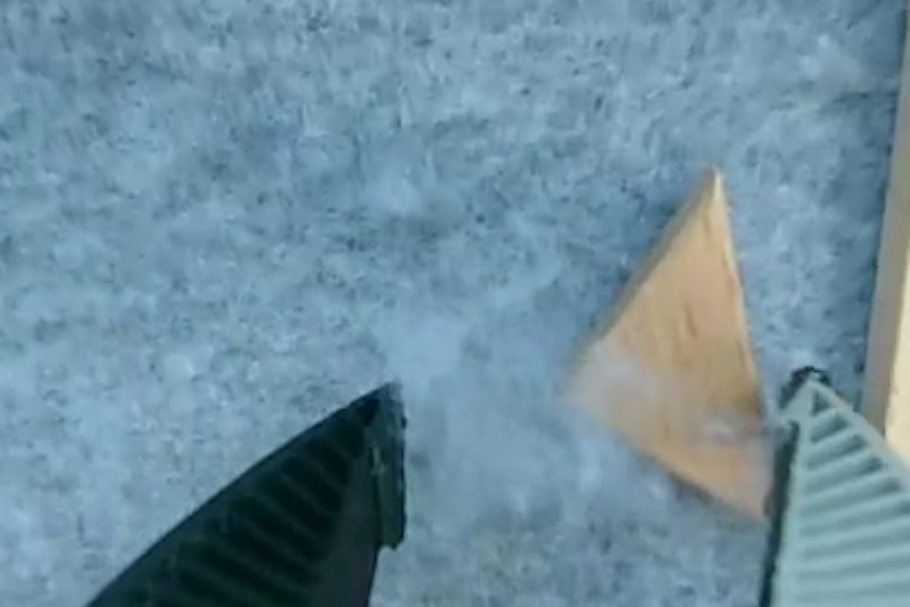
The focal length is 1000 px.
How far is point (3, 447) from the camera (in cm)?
13.6
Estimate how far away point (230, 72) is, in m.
0.122
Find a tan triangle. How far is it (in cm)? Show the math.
Location: (681, 358)
Endpoints: (572, 373), (750, 342)
Span in the image = sqrt((750 - 572)^2 + (373 - 342)^2) = 181 px
Real span ≈ 2.2 cm
Depth = focal length * real span / span in the image = 1000 * 2.2 / 181 = 12.2 cm
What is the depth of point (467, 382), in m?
0.132
